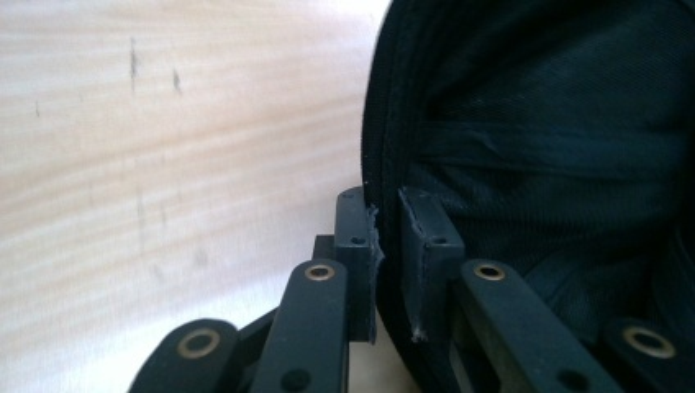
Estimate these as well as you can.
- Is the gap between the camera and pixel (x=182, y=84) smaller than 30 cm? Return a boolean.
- true
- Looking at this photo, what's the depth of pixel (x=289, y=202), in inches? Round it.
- roughly 6 in
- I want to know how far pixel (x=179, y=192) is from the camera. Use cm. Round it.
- roughly 15 cm
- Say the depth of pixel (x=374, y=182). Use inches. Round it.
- roughly 4 in
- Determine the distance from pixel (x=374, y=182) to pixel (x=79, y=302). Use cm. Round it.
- roughly 12 cm
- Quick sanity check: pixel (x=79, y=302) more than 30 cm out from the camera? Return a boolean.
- false
